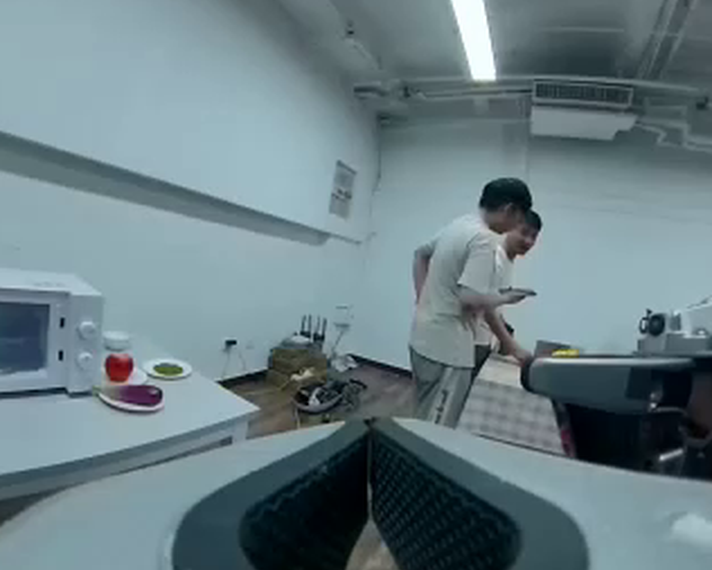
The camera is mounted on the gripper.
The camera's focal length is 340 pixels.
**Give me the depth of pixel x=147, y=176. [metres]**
Roughly 1.706 m

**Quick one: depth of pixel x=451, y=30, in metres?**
Roughly 2.411 m

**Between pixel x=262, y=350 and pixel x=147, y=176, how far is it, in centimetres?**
Roughly 183.2 cm

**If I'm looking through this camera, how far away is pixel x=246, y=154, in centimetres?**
Roughly 229.8 cm

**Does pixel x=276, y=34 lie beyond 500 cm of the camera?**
No

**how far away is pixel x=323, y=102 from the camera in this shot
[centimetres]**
Roughly 293.9 cm

